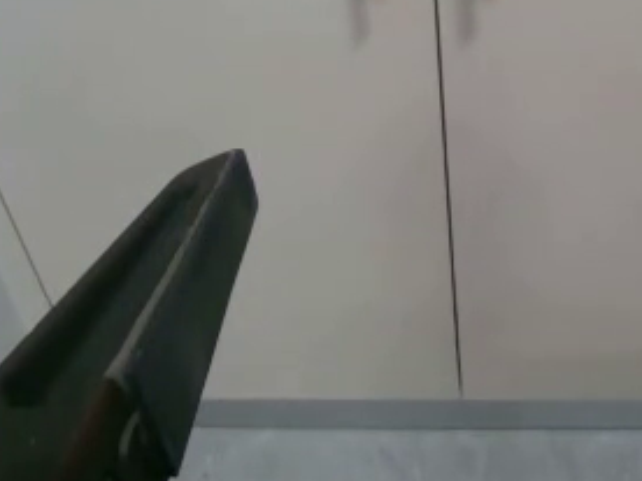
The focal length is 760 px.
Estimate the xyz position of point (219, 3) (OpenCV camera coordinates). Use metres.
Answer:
(-0.072, -0.175, 0.578)

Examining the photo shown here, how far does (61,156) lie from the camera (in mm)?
694

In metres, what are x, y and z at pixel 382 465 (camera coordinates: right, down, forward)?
(0.071, 0.253, 0.867)

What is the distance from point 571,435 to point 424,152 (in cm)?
42.6

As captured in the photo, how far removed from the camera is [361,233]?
68.3 cm

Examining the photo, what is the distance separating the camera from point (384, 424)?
2.944ft

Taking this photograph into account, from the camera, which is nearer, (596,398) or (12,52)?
(12,52)

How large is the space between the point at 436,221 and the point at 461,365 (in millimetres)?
182

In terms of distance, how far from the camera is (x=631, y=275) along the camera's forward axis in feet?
2.153

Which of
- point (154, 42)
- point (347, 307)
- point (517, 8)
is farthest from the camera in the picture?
point (347, 307)

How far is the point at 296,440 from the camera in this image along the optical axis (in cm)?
91.9

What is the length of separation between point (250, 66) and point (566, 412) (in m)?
0.527

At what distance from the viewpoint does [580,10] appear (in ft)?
1.712

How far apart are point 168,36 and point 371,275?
269 millimetres

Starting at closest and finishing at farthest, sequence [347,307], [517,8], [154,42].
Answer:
[517,8] → [154,42] → [347,307]

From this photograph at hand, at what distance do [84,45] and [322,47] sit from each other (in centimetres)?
18.3

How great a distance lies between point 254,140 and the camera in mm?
648

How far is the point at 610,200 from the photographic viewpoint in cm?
61.3

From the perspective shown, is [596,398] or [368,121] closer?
[368,121]

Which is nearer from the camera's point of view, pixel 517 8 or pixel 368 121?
pixel 517 8

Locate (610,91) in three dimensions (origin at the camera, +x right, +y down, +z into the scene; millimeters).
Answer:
(222, -115, 555)

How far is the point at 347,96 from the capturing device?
60.3 centimetres

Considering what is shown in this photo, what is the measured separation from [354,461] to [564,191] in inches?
16.68
